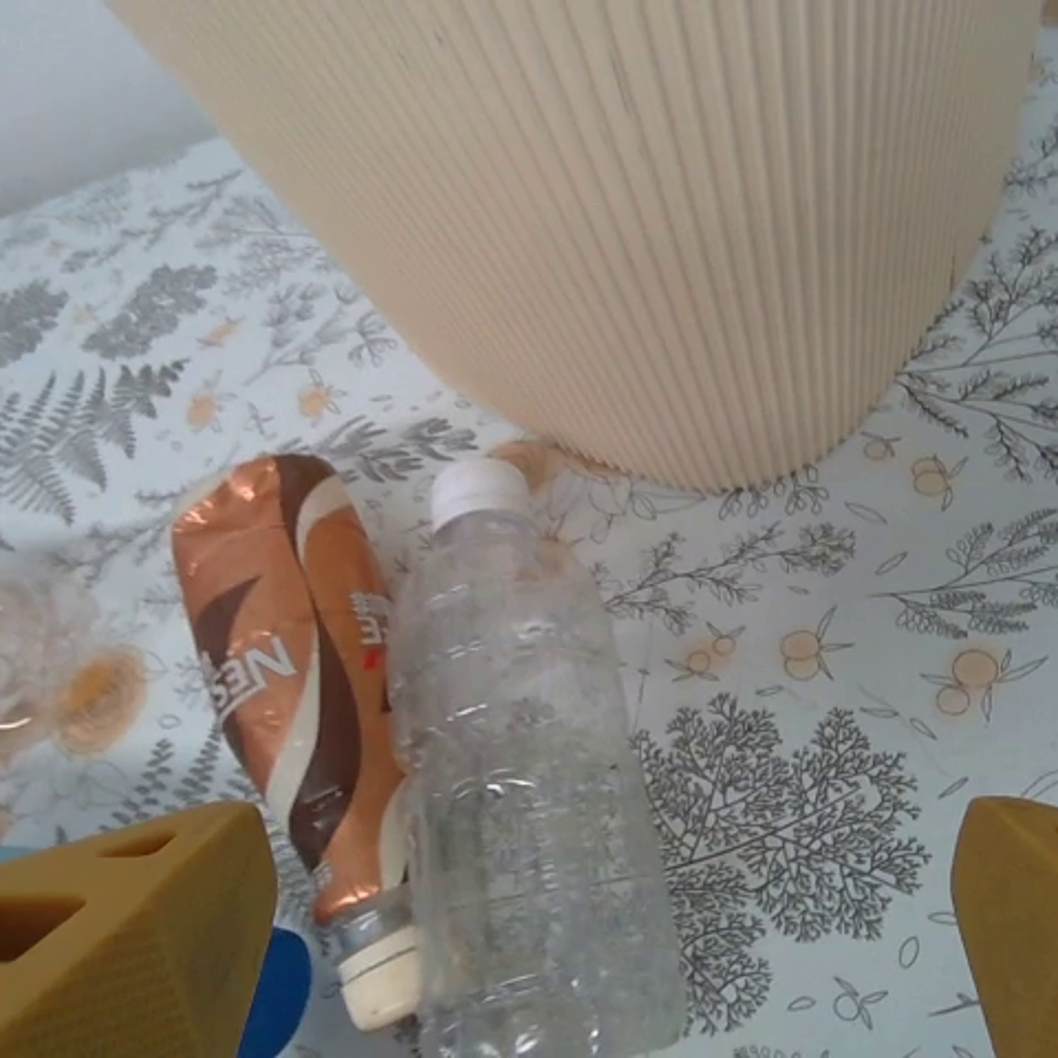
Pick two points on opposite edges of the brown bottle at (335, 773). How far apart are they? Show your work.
Physical span ≈ 16.1 cm
Opposite edges: (246, 464), (406, 1014)
Apparent span = √((406 − 246)² + (1014 − 464)²) = 573 px
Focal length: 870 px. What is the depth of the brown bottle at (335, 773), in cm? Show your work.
Depth = focal length × physical span ÷ apparent span = 870 × 16.1 ÷ 573 = 24.4 cm
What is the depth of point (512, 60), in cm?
15.0
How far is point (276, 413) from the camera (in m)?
0.364
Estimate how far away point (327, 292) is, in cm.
39.3
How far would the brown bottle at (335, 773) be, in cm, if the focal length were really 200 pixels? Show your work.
Depth = focal length × physical span ÷ apparent span = 200 × 16.1 ÷ 573 = 5.6 cm
